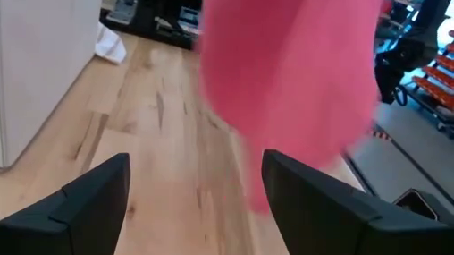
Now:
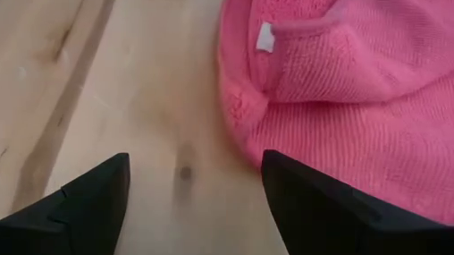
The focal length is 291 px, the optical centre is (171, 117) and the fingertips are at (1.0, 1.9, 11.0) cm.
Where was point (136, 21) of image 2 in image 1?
[112, 144]
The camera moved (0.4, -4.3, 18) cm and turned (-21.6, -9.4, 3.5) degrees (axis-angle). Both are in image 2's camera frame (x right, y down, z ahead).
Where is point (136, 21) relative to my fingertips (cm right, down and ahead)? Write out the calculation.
Same point in image 1: (112, 144)
Lens distortion: small
With the camera's turn undone = (112, 144) rotated by (21.6, 9.4, -3.5) degrees = (158, 35)
Shift in x = 158 − 136 = 22 px
Pixels from centre = 158 − 171 = -13 px
Depth = (focal length × move right − pixels from centre × move ahead) ÷ shift = (291 × 0.4 − (-13) × 18) ÷ 22 = (116.4 − (-234)) ÷ 22 = 350.4 ÷ 22 = 15.9 cm
Right of the camera = (x − centre x) × depth ÷ focal length = (136 − 171) × 15.9 ÷ 291 = -1.9 cm
Down from the camera = (y − centre y) × depth ÷ focal length = (21 − 117) × 15.9 ÷ 291 = -5.2 cm
Offset = (right, down, depth) − fingertips = (-1.9, -5.2, 15.9) − (1.0, 1.9, 11.0) = (-2.9, -7.1, 4.9) cm
Between the fingers? no
